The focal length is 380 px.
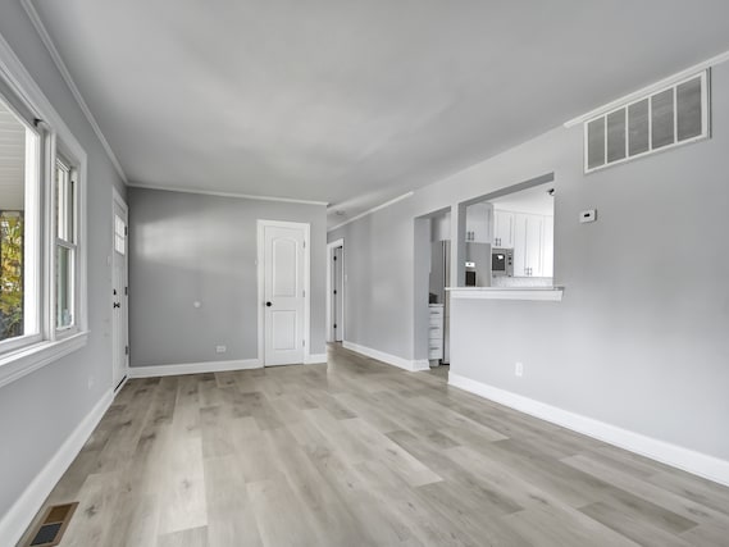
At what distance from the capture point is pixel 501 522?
1898 millimetres

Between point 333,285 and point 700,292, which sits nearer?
point 700,292

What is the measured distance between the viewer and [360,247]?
6828 mm

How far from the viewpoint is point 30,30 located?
5.99 feet

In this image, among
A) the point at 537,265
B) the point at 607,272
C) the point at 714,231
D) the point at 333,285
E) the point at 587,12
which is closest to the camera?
the point at 587,12

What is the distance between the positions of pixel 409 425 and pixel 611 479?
139 cm

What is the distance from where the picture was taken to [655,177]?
106 inches

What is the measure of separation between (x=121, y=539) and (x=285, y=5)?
8.63ft

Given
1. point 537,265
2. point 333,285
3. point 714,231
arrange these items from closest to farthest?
point 714,231, point 537,265, point 333,285

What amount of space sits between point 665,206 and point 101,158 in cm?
457

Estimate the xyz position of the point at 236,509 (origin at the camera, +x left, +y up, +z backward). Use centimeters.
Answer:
(67, -123, -194)

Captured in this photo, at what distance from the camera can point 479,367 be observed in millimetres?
4177

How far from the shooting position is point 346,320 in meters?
7.30

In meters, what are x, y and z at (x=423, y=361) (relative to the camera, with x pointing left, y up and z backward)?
(-0.82, -1.24, -5.35)

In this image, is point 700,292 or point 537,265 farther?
point 537,265

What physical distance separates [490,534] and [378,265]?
462cm

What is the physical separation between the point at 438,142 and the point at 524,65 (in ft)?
4.05

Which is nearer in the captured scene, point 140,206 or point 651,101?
point 651,101

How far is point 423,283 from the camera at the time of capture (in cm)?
534

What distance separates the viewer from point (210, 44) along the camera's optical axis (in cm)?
211

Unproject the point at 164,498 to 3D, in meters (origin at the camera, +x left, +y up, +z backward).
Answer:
(1.09, -1.23, -2.01)

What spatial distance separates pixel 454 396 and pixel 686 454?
192 cm

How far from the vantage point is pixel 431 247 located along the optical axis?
5844mm
